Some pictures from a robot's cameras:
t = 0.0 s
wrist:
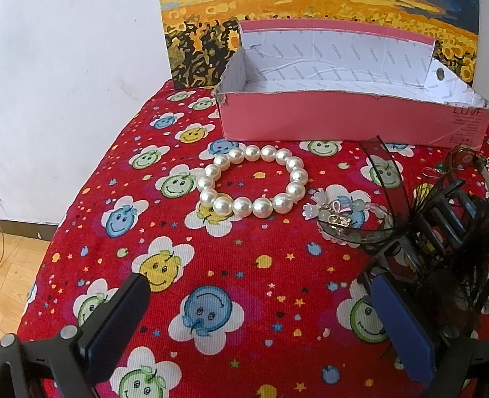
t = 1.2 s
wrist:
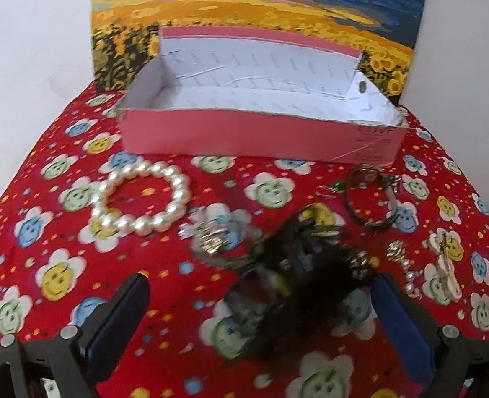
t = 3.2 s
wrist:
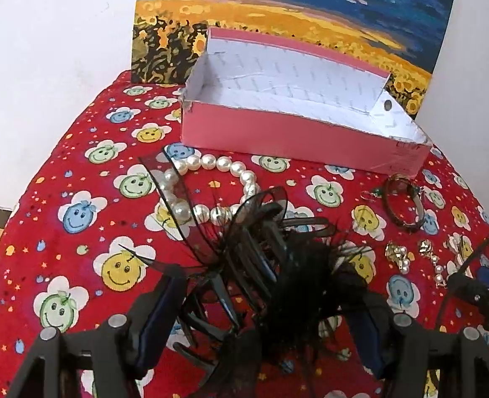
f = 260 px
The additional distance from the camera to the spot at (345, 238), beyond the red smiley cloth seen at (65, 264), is 5.3 cm.
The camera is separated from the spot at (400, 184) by 23.4 cm.
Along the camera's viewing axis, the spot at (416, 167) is 25.3 cm out.
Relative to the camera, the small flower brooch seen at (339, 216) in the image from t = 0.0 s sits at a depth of 15.5 cm.
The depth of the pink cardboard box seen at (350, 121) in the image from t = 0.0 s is 19.3 cm.
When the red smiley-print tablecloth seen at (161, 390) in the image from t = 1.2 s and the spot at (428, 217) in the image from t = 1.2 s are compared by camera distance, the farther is the spot at (428, 217) in the image from t = 1.2 s.
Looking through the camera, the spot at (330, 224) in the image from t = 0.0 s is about 15.1 cm away.
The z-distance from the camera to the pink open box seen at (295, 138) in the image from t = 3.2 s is 22.5 cm.
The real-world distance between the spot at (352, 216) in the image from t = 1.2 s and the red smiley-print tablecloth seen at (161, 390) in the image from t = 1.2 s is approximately 18.0 cm.
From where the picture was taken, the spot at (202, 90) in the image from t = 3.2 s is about 32.8 cm away.
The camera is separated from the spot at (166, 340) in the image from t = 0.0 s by 11.5 cm.
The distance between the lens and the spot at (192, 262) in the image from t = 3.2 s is 15.7 cm.
